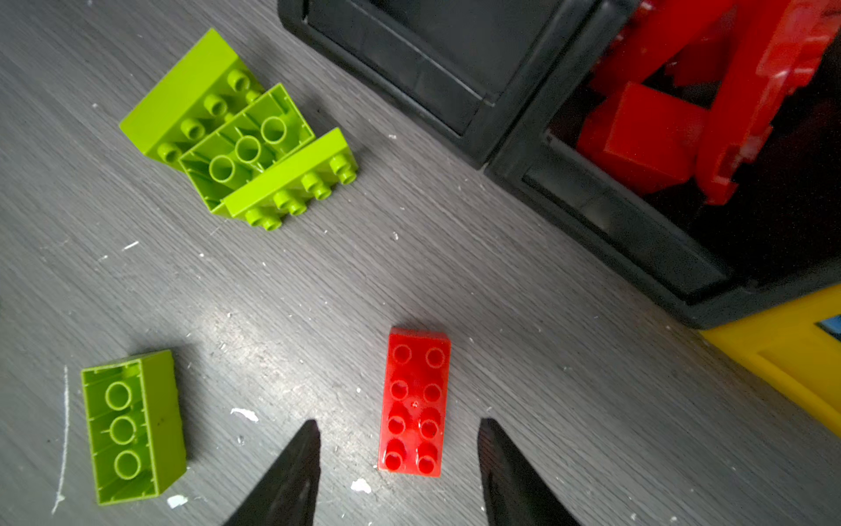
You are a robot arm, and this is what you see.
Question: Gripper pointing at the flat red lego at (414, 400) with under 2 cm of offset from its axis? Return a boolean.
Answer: false

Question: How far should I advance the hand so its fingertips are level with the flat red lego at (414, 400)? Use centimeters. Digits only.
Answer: 4

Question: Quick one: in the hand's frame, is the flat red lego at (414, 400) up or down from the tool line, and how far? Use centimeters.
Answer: 3 down

